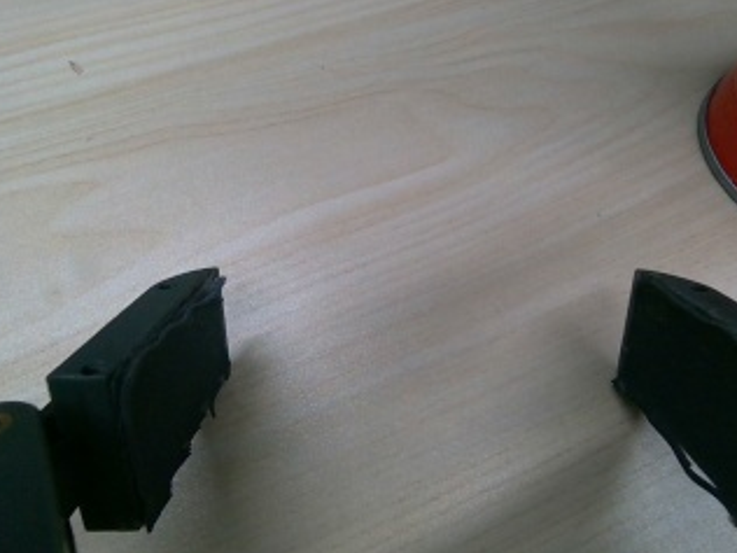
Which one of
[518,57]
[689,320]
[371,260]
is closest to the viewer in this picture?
[689,320]

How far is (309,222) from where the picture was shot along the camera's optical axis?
4.72 inches

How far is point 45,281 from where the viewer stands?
0.115 meters

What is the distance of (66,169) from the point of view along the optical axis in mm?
130

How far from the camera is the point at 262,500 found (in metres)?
0.092

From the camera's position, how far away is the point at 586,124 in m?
0.133

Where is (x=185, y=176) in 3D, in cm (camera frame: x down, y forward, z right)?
(-2.5, 12.8, -4.6)

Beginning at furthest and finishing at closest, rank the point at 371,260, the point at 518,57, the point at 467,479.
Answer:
the point at 518,57 > the point at 371,260 > the point at 467,479

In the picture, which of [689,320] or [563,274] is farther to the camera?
[563,274]

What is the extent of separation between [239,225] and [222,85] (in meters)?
0.048

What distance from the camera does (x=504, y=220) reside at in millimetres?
119

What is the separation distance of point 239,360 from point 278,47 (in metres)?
0.096

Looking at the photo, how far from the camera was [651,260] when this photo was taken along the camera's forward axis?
0.369 ft

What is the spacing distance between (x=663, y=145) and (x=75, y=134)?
15.4cm

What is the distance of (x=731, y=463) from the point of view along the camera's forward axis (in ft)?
0.212

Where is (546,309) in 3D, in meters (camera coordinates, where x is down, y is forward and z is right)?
(0.007, 0.108, 0.038)

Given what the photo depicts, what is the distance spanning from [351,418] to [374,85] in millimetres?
92

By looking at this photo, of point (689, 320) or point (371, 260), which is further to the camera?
point (371, 260)

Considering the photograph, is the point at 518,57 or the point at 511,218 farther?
the point at 518,57

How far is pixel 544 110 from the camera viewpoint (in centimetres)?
13.5

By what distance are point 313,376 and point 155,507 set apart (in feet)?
0.136

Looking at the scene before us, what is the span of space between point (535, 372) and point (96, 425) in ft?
0.254

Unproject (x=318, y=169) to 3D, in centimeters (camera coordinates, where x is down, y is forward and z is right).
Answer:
(-2.7, 12.8, -1.3)
